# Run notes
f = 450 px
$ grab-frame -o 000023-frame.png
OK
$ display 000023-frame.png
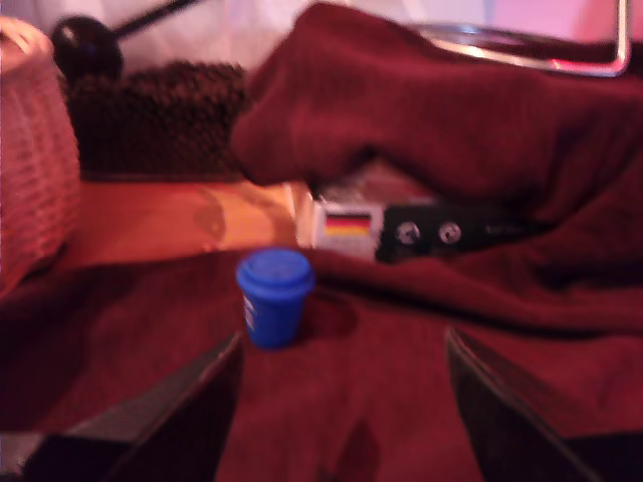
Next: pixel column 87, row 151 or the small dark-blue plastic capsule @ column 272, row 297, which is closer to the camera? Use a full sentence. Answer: Weighing pixel column 87, row 151 against the small dark-blue plastic capsule @ column 272, row 297 for camera distance, the nearer is the small dark-blue plastic capsule @ column 272, row 297.
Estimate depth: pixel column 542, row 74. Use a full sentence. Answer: The z-distance from the camera to pixel column 542, row 74 is 24.4 cm.
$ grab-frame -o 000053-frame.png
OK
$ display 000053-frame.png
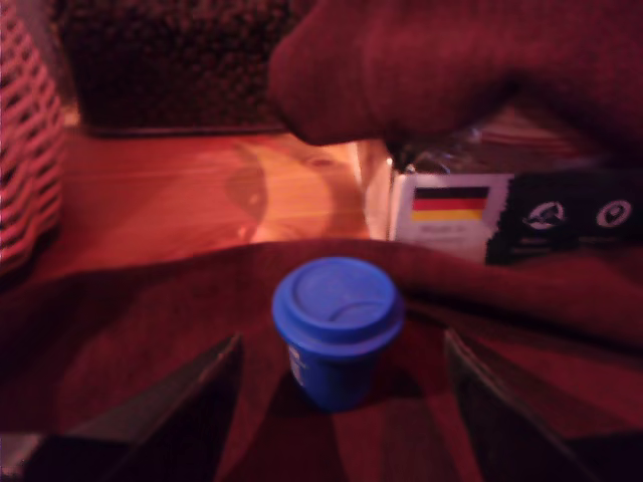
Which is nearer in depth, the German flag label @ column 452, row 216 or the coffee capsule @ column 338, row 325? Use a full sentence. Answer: Depth-wise, of the German flag label @ column 452, row 216 and the coffee capsule @ column 338, row 325, the nearer is the coffee capsule.
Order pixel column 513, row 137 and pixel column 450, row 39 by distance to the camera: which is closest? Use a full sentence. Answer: Looking at pixel column 513, row 137 and pixel column 450, row 39, the camera sits closer to pixel column 450, row 39.
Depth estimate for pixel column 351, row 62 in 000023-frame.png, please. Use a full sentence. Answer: The distance from the camera to pixel column 351, row 62 in 000023-frame.png is 22.9 cm.
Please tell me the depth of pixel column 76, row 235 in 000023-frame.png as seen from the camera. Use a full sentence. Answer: The image puts pixel column 76, row 235 in 000023-frame.png at a depth of 29.0 cm.
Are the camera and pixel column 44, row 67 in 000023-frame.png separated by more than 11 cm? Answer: Yes.
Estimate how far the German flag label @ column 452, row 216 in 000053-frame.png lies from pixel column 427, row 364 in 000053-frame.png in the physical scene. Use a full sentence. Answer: Measured in 3D, the distance from pixel column 427, row 364 in 000053-frame.png to the German flag label @ column 452, row 216 in 000053-frame.png is 5.4 cm.
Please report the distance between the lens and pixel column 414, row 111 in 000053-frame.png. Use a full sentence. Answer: The estimated depth of pixel column 414, row 111 in 000053-frame.png from the camera is 12.8 cm.
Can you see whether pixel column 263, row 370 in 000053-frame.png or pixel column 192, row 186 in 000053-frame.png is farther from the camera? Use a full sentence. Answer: Between pixel column 263, row 370 in 000053-frame.png and pixel column 192, row 186 in 000053-frame.png, the one lying at greater depth is pixel column 192, row 186 in 000053-frame.png.
